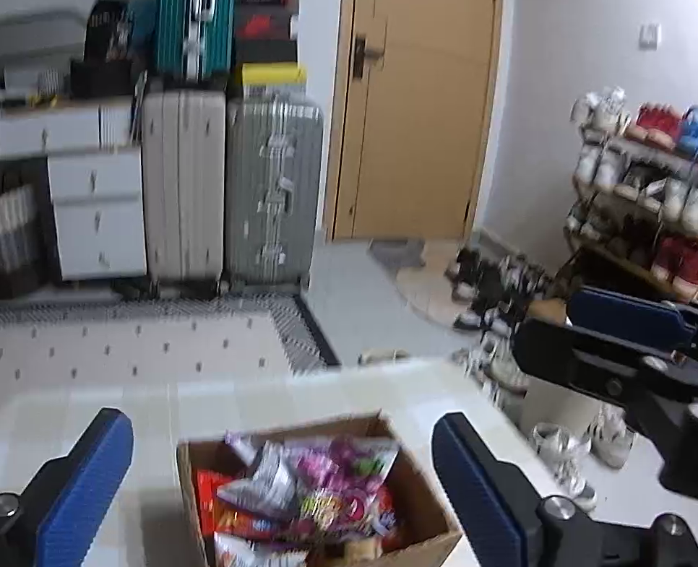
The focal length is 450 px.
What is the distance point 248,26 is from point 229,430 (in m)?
1.82

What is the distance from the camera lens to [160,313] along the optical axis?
1.82m

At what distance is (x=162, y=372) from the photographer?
1475 mm

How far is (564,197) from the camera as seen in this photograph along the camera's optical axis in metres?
2.50

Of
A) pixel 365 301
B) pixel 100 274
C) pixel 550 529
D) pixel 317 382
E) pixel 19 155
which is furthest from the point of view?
pixel 365 301

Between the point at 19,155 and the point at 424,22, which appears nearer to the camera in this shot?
the point at 19,155

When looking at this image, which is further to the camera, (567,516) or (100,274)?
(100,274)

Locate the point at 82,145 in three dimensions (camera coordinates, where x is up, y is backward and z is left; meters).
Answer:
(0.586, -1.517, 1.080)

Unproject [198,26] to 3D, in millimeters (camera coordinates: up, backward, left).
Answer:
(1071, -1519, 584)

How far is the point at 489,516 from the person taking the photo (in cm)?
10.5

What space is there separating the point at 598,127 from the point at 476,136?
4.460 feet

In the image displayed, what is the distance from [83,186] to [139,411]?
1428 millimetres

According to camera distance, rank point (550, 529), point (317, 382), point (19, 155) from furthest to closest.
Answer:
point (19, 155) > point (317, 382) > point (550, 529)

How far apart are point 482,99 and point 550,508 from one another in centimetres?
330.6

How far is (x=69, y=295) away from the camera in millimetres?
1815

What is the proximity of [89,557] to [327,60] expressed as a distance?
2.65 m

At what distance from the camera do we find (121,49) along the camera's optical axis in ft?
4.84

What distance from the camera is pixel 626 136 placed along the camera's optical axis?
1633 mm

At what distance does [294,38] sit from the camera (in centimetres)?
182.8

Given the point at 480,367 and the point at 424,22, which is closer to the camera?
the point at 480,367

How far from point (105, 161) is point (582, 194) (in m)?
2.26

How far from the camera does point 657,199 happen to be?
1.51 metres

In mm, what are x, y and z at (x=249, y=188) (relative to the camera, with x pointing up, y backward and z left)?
(412, -1830, 420)
